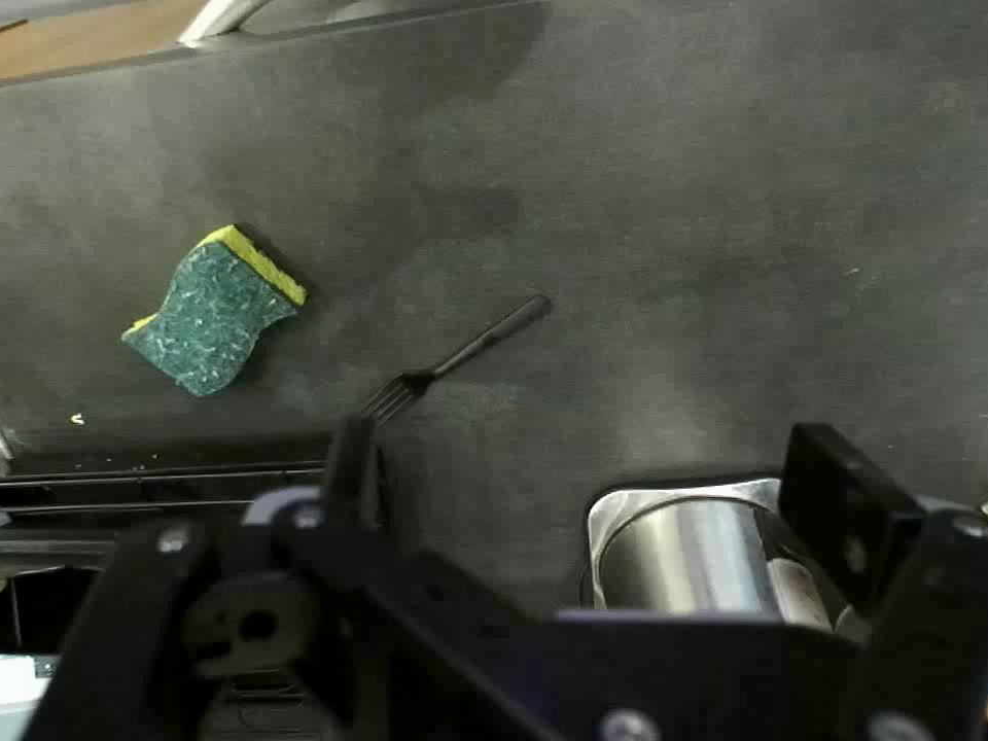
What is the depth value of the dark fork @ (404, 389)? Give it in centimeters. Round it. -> roughly 55 centimeters
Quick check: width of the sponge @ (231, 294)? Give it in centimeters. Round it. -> roughly 7 centimeters
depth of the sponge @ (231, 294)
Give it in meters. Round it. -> roughly 0.49 meters
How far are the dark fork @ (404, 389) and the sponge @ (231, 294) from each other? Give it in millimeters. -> roughly 139 millimeters
